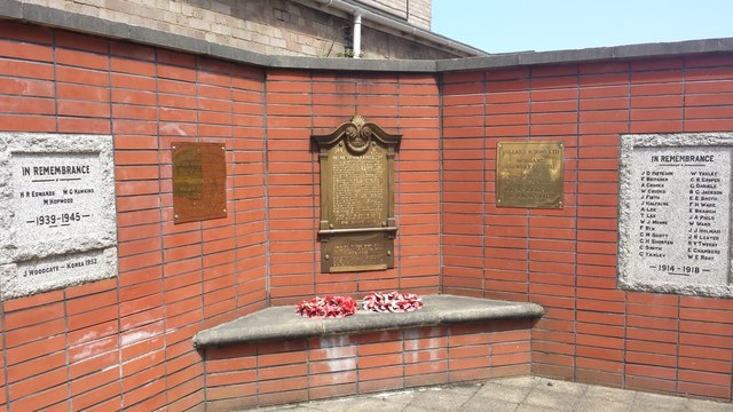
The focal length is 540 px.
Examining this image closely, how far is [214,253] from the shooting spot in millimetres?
4664

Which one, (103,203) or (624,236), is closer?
(103,203)

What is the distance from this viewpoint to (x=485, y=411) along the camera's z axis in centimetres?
446

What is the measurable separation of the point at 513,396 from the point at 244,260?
8.93ft

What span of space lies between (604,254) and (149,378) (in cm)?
400

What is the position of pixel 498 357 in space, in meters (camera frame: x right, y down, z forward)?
(1.26, 1.45, 5.12)

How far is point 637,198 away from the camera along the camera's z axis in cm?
475

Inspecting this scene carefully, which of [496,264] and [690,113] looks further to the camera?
[496,264]

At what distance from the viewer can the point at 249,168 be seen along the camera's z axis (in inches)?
198

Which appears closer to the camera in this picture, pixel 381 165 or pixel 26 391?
pixel 26 391

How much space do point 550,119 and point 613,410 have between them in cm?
260

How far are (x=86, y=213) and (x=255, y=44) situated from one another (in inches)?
207

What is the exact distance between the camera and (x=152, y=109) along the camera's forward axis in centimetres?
406

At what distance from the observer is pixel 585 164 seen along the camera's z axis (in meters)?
4.95

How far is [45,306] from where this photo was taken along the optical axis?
11.0 feet

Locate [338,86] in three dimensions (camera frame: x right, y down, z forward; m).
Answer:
(-0.28, -1.18, 5.28)

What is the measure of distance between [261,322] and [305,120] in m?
1.96

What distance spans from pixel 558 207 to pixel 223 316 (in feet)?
10.6

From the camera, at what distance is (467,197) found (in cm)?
548

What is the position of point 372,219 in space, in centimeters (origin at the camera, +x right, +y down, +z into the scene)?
(6, 13, 540)

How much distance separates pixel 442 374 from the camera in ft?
16.4
